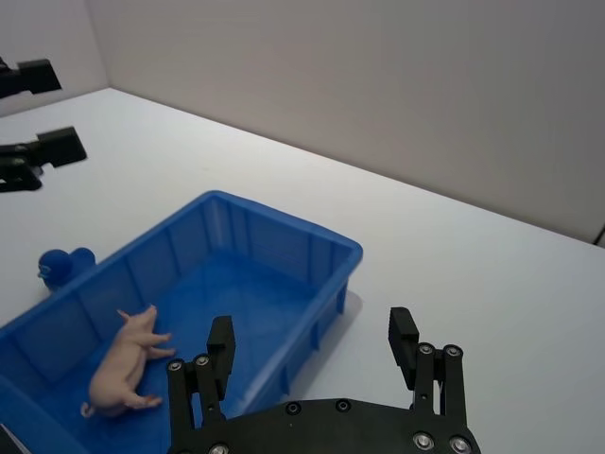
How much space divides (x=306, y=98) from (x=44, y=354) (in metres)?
0.468

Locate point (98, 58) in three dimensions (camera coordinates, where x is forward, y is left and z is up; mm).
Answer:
(807, 443, 371)

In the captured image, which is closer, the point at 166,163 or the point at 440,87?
the point at 440,87

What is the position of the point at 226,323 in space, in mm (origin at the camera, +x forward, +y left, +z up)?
(165, 33, -42)

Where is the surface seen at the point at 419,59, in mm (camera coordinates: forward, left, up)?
(458, -146, 208)

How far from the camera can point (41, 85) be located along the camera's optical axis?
0.240m

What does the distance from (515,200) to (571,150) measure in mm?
85

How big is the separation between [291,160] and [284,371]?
0.394 meters

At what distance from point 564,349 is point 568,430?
79 mm

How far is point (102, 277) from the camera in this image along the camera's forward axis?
11.72 inches

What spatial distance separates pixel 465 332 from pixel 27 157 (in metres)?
0.354

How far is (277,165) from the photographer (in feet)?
1.901

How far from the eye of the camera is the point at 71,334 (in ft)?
0.944

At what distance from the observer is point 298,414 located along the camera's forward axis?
10.9 cm

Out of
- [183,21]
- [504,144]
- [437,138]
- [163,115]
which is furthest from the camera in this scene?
[163,115]

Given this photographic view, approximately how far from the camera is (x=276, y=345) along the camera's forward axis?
12.66 inches

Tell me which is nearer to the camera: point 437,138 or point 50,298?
point 50,298

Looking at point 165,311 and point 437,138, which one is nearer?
point 165,311

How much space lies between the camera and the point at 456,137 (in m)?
0.481

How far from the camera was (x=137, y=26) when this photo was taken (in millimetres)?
702

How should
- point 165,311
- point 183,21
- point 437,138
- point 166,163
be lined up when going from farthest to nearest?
point 183,21 → point 166,163 → point 437,138 → point 165,311

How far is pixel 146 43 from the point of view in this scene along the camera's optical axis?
71.4cm
